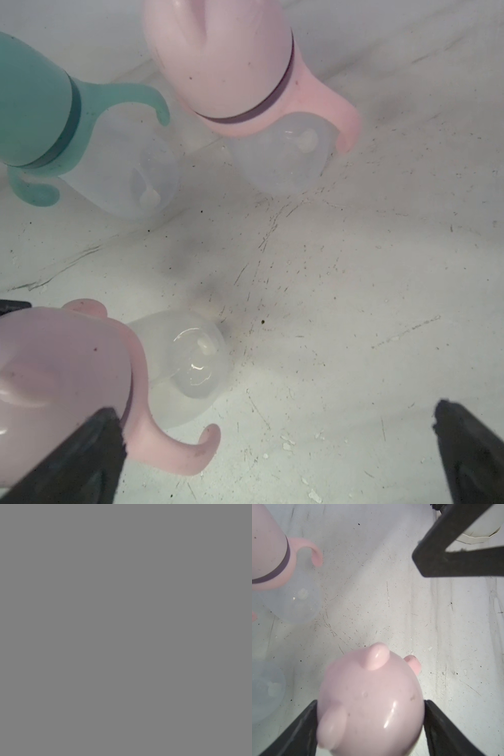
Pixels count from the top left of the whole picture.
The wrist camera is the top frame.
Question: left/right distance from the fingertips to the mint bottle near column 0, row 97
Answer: 148 millimetres to the left.

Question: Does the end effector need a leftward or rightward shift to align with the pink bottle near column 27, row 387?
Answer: Left.

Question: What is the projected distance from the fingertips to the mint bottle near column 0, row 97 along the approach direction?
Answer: About 129 millimetres.

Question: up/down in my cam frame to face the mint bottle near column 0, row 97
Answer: Up.

